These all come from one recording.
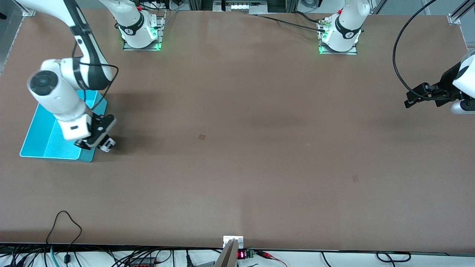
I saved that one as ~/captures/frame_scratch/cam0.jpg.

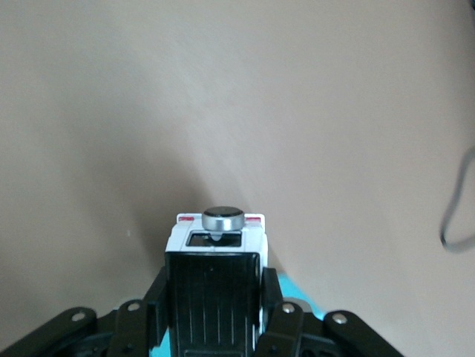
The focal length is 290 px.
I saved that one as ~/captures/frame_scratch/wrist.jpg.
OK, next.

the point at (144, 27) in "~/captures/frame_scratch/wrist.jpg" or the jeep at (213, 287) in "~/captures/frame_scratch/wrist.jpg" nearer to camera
The jeep at (213, 287) in "~/captures/frame_scratch/wrist.jpg"

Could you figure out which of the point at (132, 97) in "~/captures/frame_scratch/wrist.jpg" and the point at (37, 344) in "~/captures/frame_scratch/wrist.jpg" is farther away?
The point at (132, 97) in "~/captures/frame_scratch/wrist.jpg"

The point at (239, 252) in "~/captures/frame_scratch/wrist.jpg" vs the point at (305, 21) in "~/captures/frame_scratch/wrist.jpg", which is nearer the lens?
The point at (239, 252) in "~/captures/frame_scratch/wrist.jpg"

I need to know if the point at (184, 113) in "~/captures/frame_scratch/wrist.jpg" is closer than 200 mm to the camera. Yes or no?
No

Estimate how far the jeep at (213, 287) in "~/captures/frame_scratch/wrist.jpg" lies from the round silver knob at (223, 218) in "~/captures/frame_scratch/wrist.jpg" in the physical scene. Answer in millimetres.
34 mm

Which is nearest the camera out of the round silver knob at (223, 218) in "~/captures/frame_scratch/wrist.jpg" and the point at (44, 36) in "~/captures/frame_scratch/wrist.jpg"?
The round silver knob at (223, 218) in "~/captures/frame_scratch/wrist.jpg"

